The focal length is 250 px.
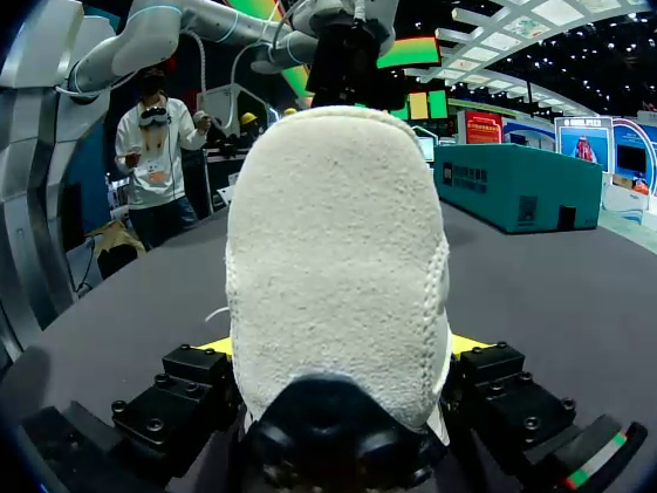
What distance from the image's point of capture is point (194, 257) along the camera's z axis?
326mm

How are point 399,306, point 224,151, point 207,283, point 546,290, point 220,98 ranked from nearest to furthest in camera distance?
1. point 399,306
2. point 546,290
3. point 207,283
4. point 224,151
5. point 220,98

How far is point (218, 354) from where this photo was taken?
3.11 inches

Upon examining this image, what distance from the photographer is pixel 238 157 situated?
2.210 m

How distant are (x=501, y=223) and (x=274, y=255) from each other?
397 millimetres

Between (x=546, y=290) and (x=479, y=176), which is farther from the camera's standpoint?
(x=479, y=176)

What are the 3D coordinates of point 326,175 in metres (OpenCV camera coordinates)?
(-0.001, -0.018, 0.061)

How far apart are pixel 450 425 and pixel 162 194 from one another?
142.6cm

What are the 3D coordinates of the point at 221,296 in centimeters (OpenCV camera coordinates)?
(-10.3, 4.8, 22.0)

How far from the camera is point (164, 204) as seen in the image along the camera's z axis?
112.3cm

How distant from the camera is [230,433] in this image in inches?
2.55

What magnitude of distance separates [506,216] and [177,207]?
143.2cm

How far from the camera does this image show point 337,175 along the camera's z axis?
0.060 m

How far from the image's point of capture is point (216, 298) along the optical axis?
21.8 cm

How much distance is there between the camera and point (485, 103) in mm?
5320

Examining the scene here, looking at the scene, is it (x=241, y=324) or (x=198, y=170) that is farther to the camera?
(x=198, y=170)

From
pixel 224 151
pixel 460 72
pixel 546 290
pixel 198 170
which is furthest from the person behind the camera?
pixel 460 72

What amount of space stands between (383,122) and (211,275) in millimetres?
263

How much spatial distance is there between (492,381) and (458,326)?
10.4 centimetres

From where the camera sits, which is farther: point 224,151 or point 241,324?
point 224,151

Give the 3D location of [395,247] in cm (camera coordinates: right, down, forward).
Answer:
(1.6, 0.0, 5.8)

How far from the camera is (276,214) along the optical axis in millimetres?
62
